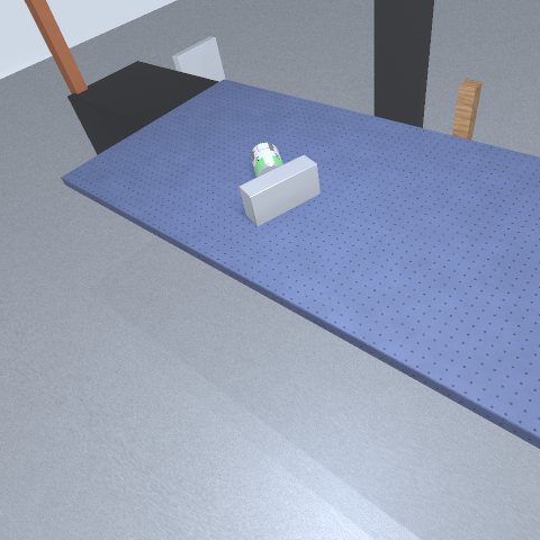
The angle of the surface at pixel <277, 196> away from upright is 0°.
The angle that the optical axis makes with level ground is 46°.
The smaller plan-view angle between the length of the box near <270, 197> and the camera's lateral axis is 32°.
